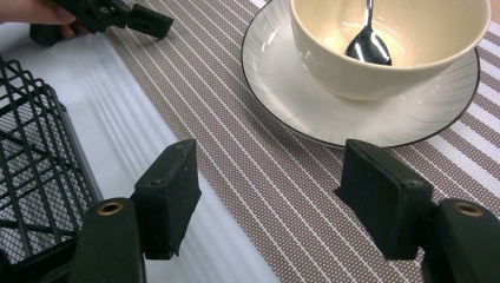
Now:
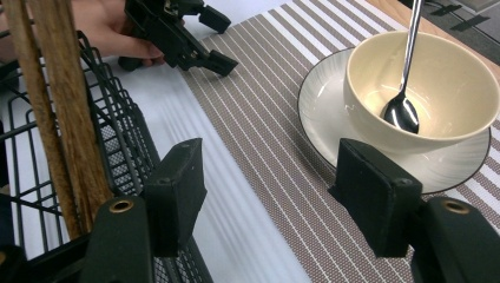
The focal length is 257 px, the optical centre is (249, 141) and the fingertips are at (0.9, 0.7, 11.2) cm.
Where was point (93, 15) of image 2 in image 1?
out of view
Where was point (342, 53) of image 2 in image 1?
out of view
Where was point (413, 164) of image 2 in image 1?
[389, 112]
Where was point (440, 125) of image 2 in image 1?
[417, 54]
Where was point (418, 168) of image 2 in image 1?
[395, 116]
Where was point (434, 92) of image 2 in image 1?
[405, 20]
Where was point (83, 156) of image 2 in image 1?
out of view
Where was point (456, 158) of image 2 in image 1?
[438, 99]
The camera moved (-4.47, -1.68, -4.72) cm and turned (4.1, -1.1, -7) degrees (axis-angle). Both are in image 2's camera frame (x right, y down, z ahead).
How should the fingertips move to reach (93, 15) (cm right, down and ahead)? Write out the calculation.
Match in image 1: out of view, so can't triangulate
Depth ≈ 26.7 cm
Right of the camera = (x - centre x) * depth / focal length = (93 - 249) * 26.7 / 257 = -16.2 cm
Down from the camera = (y - centre y) * depth / focal length = (15 - 141) * 26.7 / 257 = -13.1 cm
Offset = (right, down, depth) - fingertips = (-16.2, -13.1, 26.7) - (0.9, 0.7, 11.2) = (-17.1, -13.8, 15.5) cm
If I closed now, would that point be between the fingertips? no
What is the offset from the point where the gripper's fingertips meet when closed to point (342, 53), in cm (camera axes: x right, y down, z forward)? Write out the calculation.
Match in image 1: out of view, so can't triangulate
Depth ≈ 29.4 cm
Right of the camera = (x - centre x) * depth / focal length = (342 - 249) * 29.4 / 257 = 10.6 cm
Down from the camera = (y - centre y) * depth / focal length = (53 - 141) * 29.4 / 257 = -10.1 cm
Offset = (right, down, depth) - fingertips = (10.6, -10.1, 29.4) - (0.9, 0.7, 11.2) = (9.7, -10.8, 18.2) cm
If I closed now, would that point be between the fingertips? no
